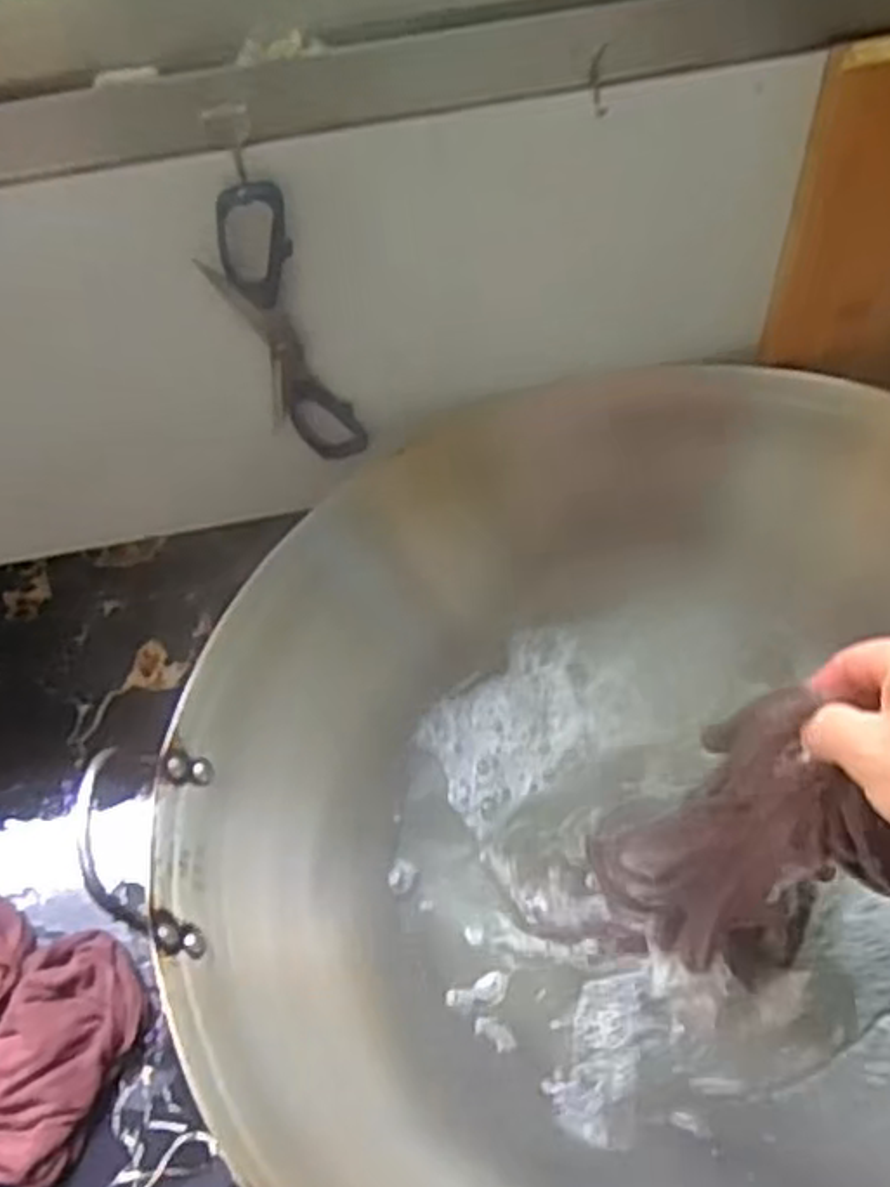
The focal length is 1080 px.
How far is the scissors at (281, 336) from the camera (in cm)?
60.2
